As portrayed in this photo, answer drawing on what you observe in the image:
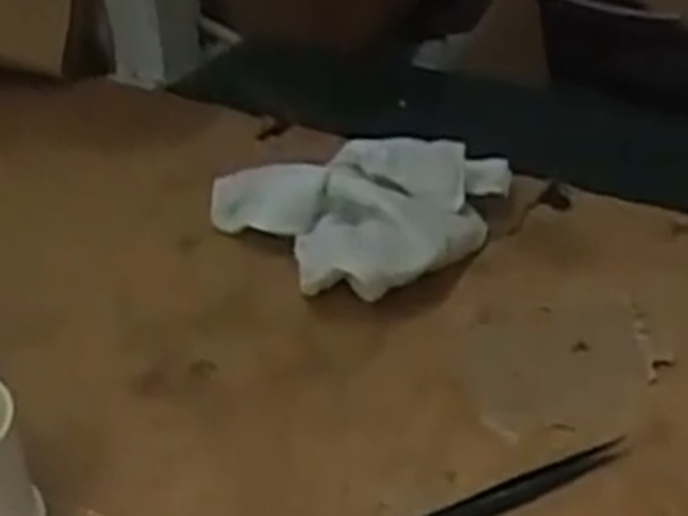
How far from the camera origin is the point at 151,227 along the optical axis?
0.53m

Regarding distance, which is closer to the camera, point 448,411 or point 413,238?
point 448,411

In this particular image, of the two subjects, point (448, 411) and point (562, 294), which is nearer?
point (448, 411)

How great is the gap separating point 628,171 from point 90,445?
375 mm

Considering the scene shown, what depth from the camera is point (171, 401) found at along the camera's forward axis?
437 mm

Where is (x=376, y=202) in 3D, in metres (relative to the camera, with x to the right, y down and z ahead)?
(0.015, -0.025, 0.509)

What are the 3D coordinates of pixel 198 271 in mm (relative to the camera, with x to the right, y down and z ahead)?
(-66, 6, 513)

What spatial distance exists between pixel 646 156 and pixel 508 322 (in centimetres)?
21.6

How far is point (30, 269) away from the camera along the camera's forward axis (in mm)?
501

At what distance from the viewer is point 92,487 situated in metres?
0.40

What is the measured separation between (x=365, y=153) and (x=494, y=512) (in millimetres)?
190

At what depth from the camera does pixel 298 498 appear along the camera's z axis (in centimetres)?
39.4

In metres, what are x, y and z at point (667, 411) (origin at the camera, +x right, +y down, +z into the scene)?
(0.120, 0.057, 0.422)

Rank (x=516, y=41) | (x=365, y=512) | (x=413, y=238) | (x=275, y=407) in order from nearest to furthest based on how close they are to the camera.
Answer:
(x=365, y=512), (x=275, y=407), (x=413, y=238), (x=516, y=41)

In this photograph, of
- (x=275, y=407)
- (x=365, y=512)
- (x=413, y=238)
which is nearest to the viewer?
(x=365, y=512)

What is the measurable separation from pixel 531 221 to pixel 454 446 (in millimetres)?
166

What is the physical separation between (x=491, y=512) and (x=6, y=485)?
16.1 cm

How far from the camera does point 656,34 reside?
1.19 metres

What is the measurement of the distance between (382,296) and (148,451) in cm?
11.8

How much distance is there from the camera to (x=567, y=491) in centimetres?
38.9

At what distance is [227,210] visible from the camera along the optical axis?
526 mm

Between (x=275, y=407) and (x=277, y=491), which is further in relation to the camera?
(x=275, y=407)

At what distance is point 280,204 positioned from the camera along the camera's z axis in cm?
51.5
